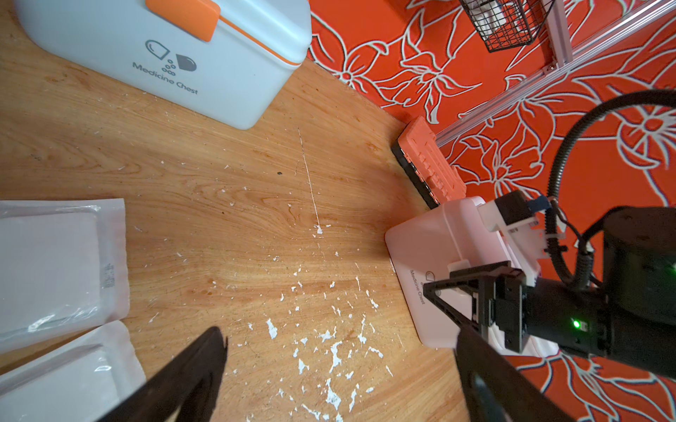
Q: What depth would a depth sensor at the camera report for the point at (194, 408)?
A) 8.0 cm B) 5.2 cm C) 3.4 cm
A: A
Q: What's the distance from my viewpoint to the point at (504, 331)?
A) 10.7 cm B) 23.3 cm
A: B
Q: Could you work out the distance between the point at (152, 358) and the point at (194, 408)?
A) 16.2 cm B) 30.4 cm
A: A
Q: Estimate the distance from the camera to the point at (611, 96).
A) 205.0 cm B) 57.2 cm C) 30.2 cm D) 108.3 cm
A: B
